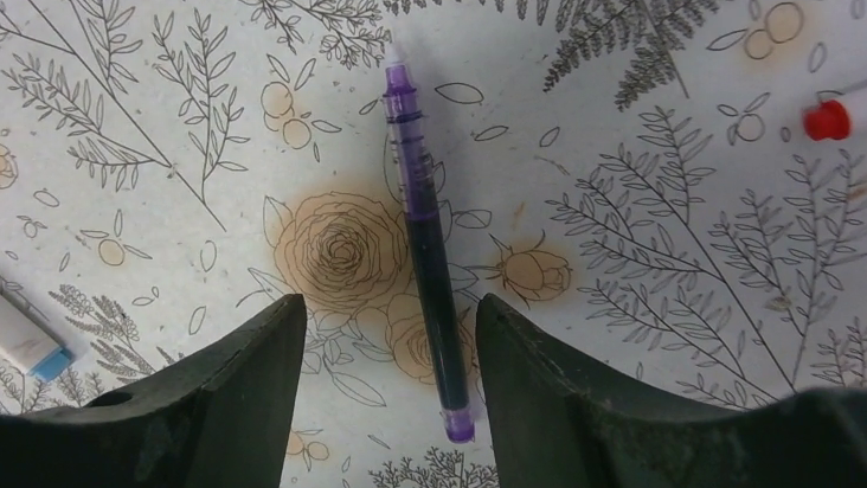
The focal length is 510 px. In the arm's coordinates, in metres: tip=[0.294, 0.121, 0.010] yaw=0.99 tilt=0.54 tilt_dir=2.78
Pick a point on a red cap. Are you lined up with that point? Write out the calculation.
Red cap: pixel (827, 120)
Where the gripper would land: (391, 292)
Gap right in the picture ≈ 0.105 m
Gap up in the picture ≈ 0.053 m
Picture right, in the arm's axes = (cos(yaw), sin(yaw)) = (cos(0.99), sin(0.99)) = (0.549, 0.836)
Picture up, in the arm's axes = (-sin(yaw), cos(yaw)) = (-0.836, 0.549)
Move = gap right * picture right + gap up * picture up = 0.105 * (0.549, 0.836) + 0.053 * (-0.836, 0.549) = (0.013, 0.117) m
Goal = tip + move = (0.294, 0.121) + (0.013, 0.117) = (0.307, 0.238) m
Distance to move = sqrt(0.013^2 + 0.117^2) = 0.118 m
Lined up (within 0.02 m)? 0.118 >= 0.02, so no
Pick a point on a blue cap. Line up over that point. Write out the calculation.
Blue cap: pixel (56, 363)
Where the gripper would land: (391, 292)
Gap right in the picture ≈ -0.118 m
Gap up in the picture ≈ -0.031 m
Picture right, in the arm's axes = (cos(yaw), sin(yaw)) = (cos(0.99), sin(0.99)) = (0.549, 0.836)
Picture up, in the arm's axes = (-sin(yaw), cos(yaw)) = (-0.836, 0.549)
Move = gap right * picture right + gap up * picture up = -0.118 * (0.549, 0.836) + (-0.031) * (-0.836, 0.549) = (-0.039, -0.116) m
Goal = tip + move = (0.294, 0.121) + (-0.039, -0.116) = (0.255, 0.005) m
Distance to move = sqrt((-0.039)^2 + (-0.116)^2) = 0.122 m
Lined up to begin with (within 0.02 m)? 0.122 >= 0.02, so no
